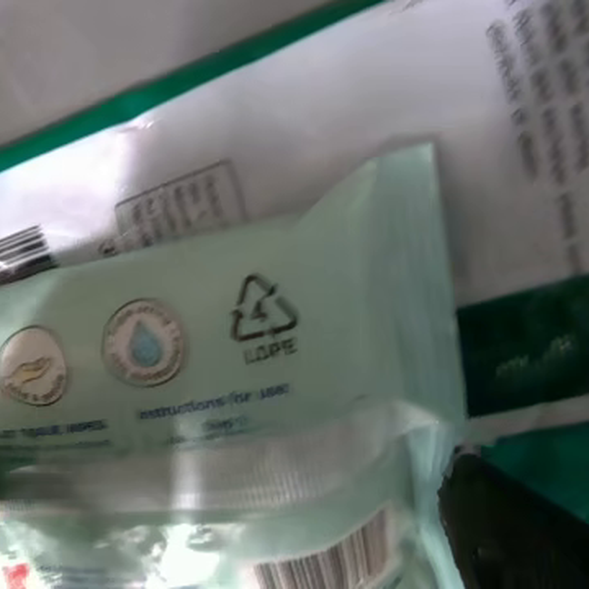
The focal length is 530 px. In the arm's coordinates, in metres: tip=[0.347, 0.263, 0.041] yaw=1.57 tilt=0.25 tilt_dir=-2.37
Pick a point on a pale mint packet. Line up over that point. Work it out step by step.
Pale mint packet: at (203, 385)
Going straight down, the gripper lands at: (218, 482)
Gap right in the picture ≈ 0.001 m
Gap up in the picture ≈ 0.026 m
Picture right, in the arm's axes = (cos(yaw), sin(yaw)) = (cos(1.57), sin(1.57)) = (0.001, 1.000)
Picture up, in the arm's axes = (-sin(yaw), cos(yaw)) = (-1.000, 0.001)
Move = gap right × picture right + gap up × picture up = 0.001 × (0.001, 1.000) + 0.026 × (-1.000, 0.001) = (-0.026, 0.001) m
New position = tip + move = (0.347, 0.263) + (-0.026, 0.001) = (0.321, 0.264) m
Length of the move = √((-0.026)² + 0.001²) = 0.026 m
Lined up to begin with (within 0.02 m)? 0.026 ≥ 0.02, so no
